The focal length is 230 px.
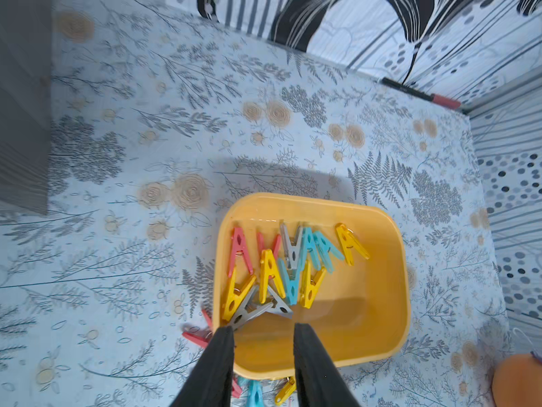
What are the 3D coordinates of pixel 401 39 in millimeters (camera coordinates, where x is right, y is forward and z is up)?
(221, 400, 260)

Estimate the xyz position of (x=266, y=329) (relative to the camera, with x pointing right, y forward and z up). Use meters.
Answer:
(-0.006, 0.272, -0.141)

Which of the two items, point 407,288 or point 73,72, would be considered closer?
point 73,72

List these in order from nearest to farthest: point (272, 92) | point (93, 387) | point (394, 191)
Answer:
point (93, 387) → point (272, 92) → point (394, 191)

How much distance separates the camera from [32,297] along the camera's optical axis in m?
0.194

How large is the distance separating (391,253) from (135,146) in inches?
13.54

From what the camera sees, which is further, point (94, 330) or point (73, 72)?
point (73, 72)

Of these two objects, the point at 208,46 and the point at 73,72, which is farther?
the point at 208,46

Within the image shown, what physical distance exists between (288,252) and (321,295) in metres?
0.076

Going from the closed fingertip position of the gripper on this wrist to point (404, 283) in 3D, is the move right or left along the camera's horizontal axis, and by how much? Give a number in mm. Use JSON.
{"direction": "right", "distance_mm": 173}

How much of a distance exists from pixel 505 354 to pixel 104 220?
70.9cm

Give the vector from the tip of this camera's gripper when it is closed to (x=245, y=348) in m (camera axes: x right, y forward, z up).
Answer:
(-0.023, 0.151, -0.096)

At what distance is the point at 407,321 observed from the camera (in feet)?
0.941

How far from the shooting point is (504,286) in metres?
0.516

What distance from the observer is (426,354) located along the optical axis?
37.5 cm

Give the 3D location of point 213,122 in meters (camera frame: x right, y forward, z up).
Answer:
(-0.076, 0.297, 0.100)

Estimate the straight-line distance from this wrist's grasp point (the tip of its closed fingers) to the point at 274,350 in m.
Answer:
0.188

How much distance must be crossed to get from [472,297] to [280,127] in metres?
0.466

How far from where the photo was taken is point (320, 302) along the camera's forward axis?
12.15 inches

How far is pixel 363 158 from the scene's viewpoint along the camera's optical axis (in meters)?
0.398

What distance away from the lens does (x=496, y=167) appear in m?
0.576

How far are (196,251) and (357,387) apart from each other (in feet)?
0.897

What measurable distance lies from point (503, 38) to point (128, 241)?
0.652 meters

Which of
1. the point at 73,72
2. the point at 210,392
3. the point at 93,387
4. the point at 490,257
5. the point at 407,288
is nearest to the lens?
the point at 210,392

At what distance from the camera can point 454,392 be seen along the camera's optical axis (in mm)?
385

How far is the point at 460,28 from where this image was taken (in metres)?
0.394

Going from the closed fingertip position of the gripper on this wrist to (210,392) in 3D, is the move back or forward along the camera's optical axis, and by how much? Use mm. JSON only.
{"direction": "back", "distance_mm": 35}
